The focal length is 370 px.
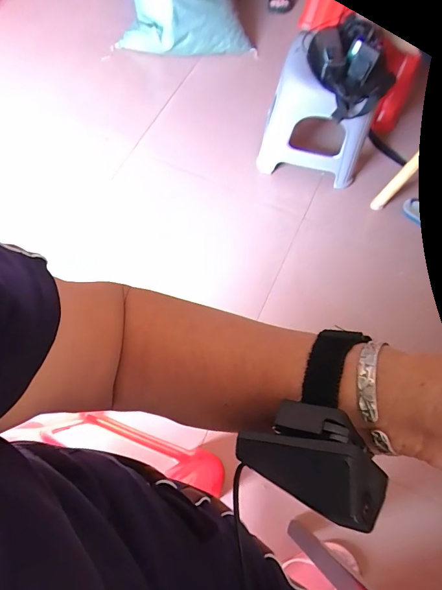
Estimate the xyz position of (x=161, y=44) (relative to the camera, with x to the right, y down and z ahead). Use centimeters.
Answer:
(-22.3, -94.3, 137.7)

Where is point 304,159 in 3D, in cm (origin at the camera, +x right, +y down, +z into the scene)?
(25.3, -40.9, 110.2)

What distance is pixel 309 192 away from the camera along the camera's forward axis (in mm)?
1153

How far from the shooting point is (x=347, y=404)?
0.578 feet

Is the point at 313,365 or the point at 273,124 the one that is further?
the point at 273,124

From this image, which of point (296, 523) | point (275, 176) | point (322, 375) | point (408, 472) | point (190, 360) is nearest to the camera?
point (322, 375)

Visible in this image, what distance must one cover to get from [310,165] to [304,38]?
0.32 meters

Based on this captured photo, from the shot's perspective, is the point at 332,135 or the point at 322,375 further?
the point at 332,135

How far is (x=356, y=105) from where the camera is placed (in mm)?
886

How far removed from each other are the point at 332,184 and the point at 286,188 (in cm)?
14.2

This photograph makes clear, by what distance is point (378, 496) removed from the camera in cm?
15.4

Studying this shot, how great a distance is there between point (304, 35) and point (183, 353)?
1021 millimetres

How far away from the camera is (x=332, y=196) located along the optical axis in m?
1.15

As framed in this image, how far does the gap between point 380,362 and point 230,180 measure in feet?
3.65

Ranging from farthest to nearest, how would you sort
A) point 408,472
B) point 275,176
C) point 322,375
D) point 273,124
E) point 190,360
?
point 275,176 → point 273,124 → point 408,472 → point 190,360 → point 322,375

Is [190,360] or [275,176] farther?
[275,176]

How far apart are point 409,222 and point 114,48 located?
118.8 centimetres

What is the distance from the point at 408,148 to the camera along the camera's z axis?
4.219 ft

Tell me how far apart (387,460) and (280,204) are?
79.7 centimetres

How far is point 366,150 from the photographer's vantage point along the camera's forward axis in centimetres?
112.4

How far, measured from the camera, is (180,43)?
1.27 m

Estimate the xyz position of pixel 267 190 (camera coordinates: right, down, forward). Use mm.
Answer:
(153, -341, 1191)

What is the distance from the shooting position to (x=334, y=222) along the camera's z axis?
3.798 feet
